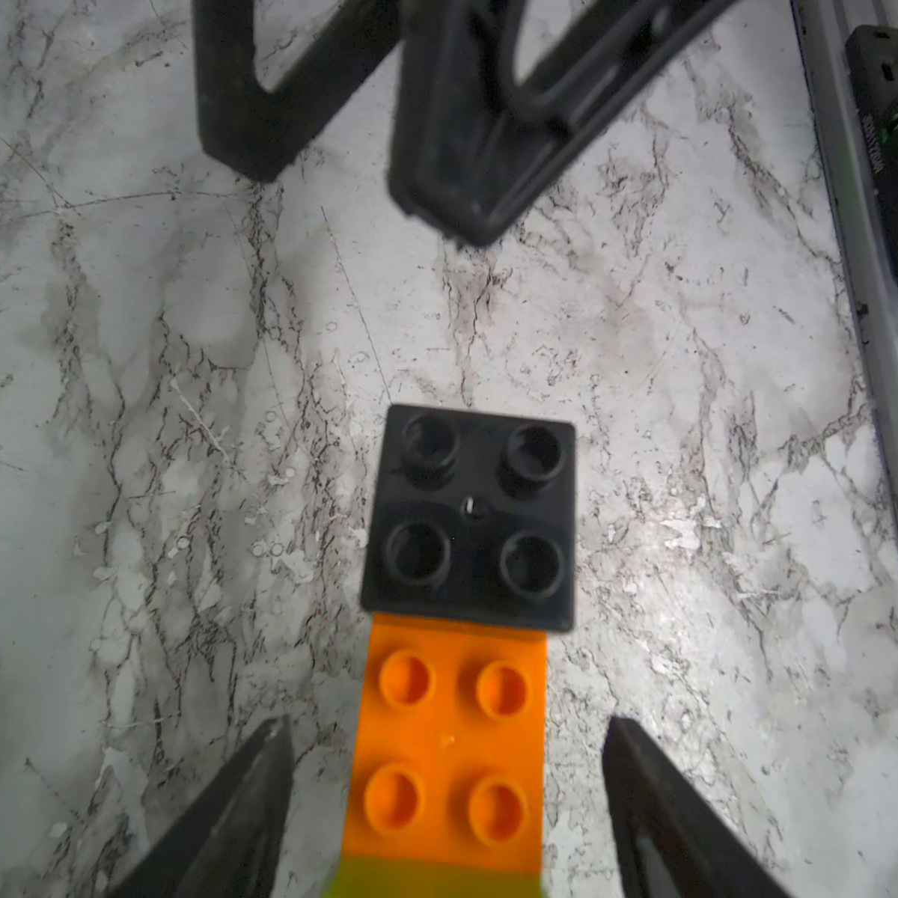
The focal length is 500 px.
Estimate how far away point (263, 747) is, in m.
0.082
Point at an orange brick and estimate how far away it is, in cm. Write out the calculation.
Location: (447, 780)
Edge pixels: (358, 733), (543, 753)
Size in pixels = sqrt((543 - 358)**2 + (753 - 733)**2) = 186 px
Actual size ~ 2.9 cm
Depth = focal length * actual size / size in pixels = 500 * 2.9 / 186 = 7.8 cm
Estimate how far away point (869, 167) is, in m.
0.299
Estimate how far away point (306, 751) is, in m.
0.183
